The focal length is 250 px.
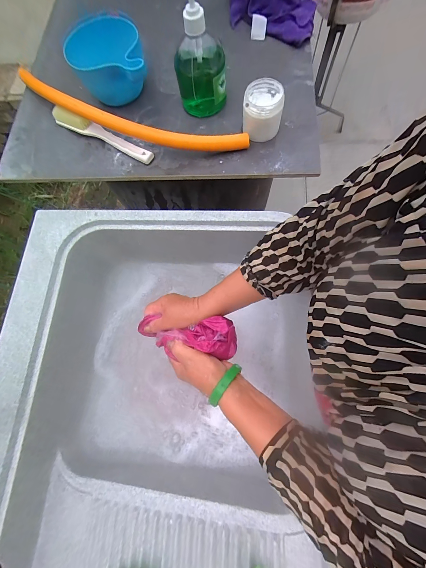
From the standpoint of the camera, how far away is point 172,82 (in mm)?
495

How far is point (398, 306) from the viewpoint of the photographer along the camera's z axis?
0.170 m

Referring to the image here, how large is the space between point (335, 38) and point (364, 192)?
1476mm

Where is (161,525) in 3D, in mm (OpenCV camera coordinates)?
(-80, 373, 381)

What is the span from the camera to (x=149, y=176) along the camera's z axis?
17.46 inches

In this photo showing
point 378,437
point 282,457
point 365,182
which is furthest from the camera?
point 282,457

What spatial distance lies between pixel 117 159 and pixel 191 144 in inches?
5.78

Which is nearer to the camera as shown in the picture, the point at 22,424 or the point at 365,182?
the point at 365,182

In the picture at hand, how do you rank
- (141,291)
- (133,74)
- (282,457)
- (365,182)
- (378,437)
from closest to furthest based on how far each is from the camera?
(378,437) → (365,182) → (282,457) → (133,74) → (141,291)

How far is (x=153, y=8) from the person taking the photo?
1.993 ft

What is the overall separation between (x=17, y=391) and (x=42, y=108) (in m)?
0.557

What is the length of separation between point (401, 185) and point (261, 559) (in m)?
0.484

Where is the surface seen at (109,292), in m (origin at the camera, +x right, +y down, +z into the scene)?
(-0.251, 0.022, 0.599)

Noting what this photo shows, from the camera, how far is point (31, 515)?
1.289ft

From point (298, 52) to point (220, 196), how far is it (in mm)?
328

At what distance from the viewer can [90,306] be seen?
0.581 meters

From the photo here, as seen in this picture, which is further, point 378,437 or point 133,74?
point 133,74

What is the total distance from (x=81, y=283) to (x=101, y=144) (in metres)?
0.300

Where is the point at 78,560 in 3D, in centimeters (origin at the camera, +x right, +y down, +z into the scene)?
(-21.4, 43.8, 39.2)

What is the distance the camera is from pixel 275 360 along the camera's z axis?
1.753ft

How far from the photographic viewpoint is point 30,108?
0.524m

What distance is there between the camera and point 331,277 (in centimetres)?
24.9

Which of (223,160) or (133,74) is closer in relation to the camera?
(133,74)
